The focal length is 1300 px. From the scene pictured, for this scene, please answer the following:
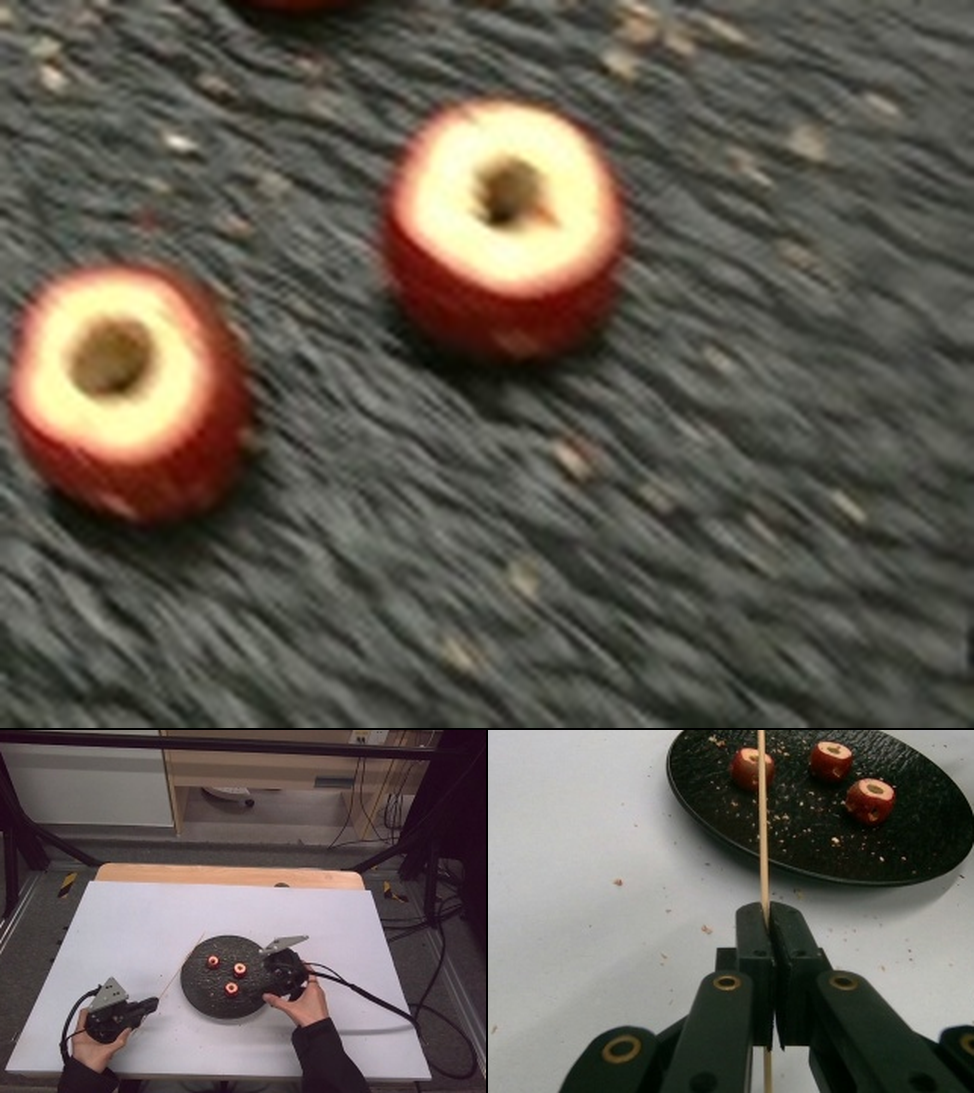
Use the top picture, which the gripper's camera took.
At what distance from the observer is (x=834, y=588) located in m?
0.155

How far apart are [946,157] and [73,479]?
11.8cm

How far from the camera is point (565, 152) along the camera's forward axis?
0.163 metres

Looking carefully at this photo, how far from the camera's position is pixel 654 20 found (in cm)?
19.2

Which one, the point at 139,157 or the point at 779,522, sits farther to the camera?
the point at 139,157

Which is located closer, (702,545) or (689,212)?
(702,545)

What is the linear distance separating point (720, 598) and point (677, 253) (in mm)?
47

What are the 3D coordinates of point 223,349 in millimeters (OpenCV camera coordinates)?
(-32, -2, 155)

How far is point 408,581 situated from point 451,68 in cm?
7.7

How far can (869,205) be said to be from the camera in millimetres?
178

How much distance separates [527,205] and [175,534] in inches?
2.38

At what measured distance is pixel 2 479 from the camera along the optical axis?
16.3 cm

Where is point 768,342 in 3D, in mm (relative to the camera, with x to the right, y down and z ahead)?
(34, -3, 172)

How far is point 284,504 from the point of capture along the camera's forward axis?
0.164 m

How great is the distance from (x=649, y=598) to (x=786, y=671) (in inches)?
0.65

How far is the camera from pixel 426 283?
16.1 cm

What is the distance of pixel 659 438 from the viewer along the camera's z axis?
0.550 feet

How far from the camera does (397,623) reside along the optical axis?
157mm

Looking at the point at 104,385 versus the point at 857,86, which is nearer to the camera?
the point at 104,385

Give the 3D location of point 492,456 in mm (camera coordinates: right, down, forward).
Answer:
(0, 12, 167)

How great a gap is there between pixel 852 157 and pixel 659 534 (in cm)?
5.8
